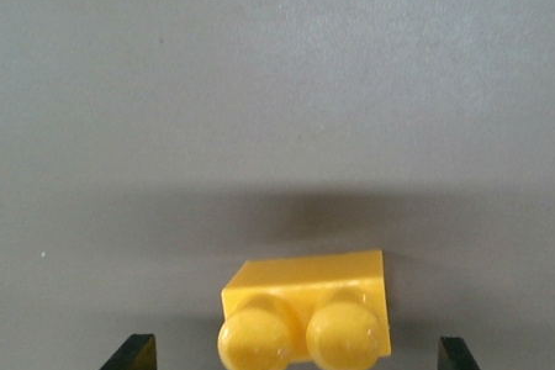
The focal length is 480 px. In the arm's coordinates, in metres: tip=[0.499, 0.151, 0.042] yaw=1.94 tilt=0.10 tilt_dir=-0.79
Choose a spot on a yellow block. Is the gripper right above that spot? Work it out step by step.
Yellow block: at (310, 308)
Where the gripper would land: (300, 343)
Gap right in the image ≈ 0.002 m
Gap up in the image ≈ 0.008 m
Image right, in the arm's axes = (cos(yaw), sin(yaw)) = (cos(1.94), sin(1.94)) = (-0.361, 0.933)
Image up, in the arm's axes = (-sin(yaw), cos(yaw)) = (-0.933, -0.361)
Move = gap right * image right + gap up * image up = 0.002 * (-0.361, 0.933) + 0.008 * (-0.933, -0.361) = (-0.008, -0.001) m
Target = tip + move = (0.499, 0.151) + (-0.008, -0.001) = (0.491, 0.150) m
Length of the move = sqrt((-0.008)^2 + (-0.001)^2) = 0.008 m
Lined up (within 0.02 m)? 0.008 < 0.02, so yes
